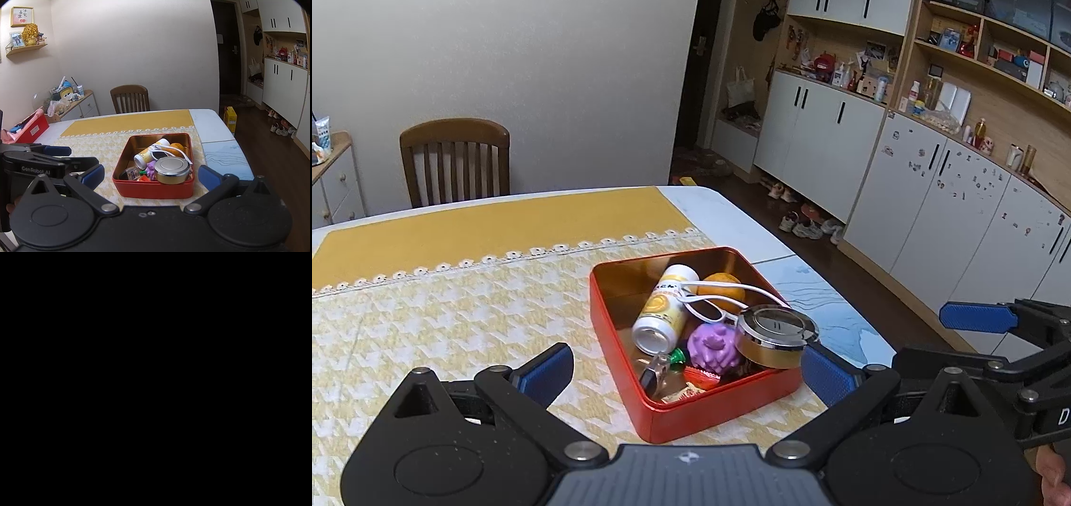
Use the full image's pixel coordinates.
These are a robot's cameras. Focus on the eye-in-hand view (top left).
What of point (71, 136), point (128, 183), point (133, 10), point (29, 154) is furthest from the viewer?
point (133, 10)

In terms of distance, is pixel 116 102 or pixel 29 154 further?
pixel 116 102

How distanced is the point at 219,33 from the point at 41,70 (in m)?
2.957

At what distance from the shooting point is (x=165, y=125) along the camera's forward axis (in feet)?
1.957

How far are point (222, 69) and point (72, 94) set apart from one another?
2.689 m

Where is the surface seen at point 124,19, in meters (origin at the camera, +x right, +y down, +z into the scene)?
(-0.248, -1.024, 1.005)

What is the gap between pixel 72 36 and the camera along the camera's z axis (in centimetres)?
107.1

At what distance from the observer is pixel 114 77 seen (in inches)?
51.48

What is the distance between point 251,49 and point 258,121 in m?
1.548

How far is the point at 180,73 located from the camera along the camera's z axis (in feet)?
4.076

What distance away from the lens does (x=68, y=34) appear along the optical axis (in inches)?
41.52

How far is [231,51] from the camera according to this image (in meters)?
2.264

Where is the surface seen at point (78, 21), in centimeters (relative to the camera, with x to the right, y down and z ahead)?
(-73.4, -111.7, 98.6)

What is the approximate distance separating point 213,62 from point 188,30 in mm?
379

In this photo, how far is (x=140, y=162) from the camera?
0.365m

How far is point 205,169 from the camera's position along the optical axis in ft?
0.375

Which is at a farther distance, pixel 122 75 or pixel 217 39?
pixel 217 39
